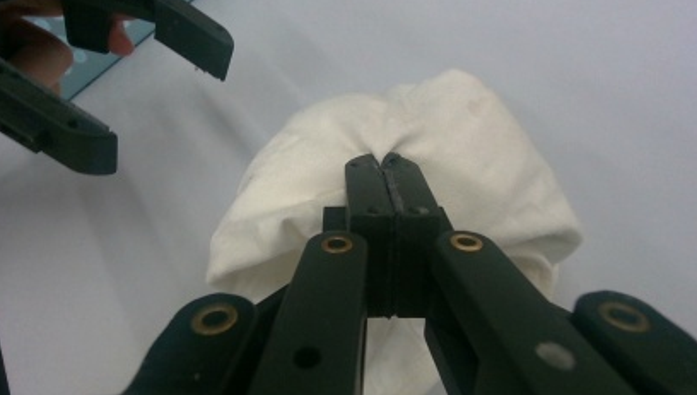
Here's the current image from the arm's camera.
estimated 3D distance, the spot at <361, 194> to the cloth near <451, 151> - 5 cm.
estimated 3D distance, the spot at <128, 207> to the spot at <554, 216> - 25 cm.
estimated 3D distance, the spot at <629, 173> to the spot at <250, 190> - 17 cm.
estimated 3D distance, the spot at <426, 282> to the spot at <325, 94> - 18 cm.
